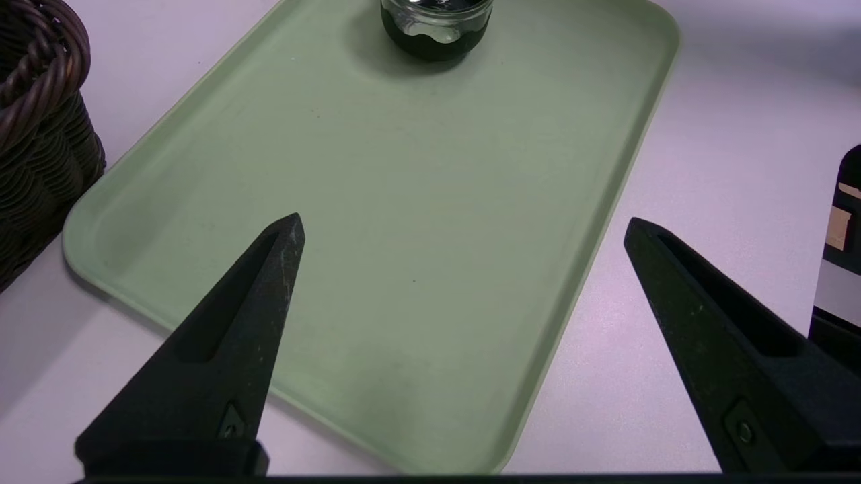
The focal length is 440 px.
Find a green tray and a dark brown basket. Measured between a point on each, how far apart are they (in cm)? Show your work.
Green tray: at (404, 269), depth ~ 25.2 cm
Dark brown basket: at (40, 134), depth ~ 17.6 cm
Gap in the image plane ~ 15.6 cm
Depth gap = 25.2 - 17.6 = 7.6 cm
Total distance = sqrt(gap in the image plane**2 + depth gap**2) = sqrt(15.6**2 + 7.6**2) = 17.4 cm
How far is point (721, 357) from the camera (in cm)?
8.2
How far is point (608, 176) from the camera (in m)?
0.29
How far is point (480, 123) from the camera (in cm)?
29.5
